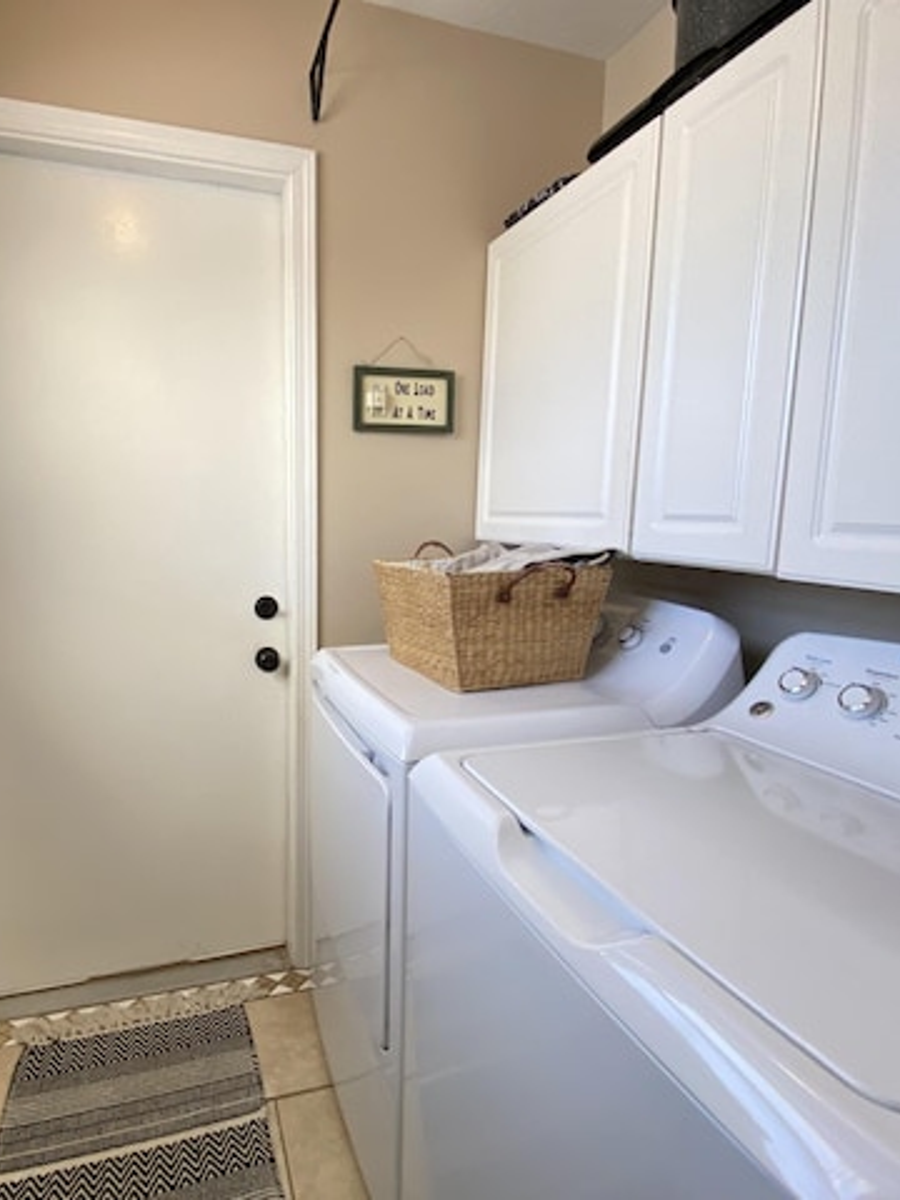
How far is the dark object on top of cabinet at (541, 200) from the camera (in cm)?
160.5
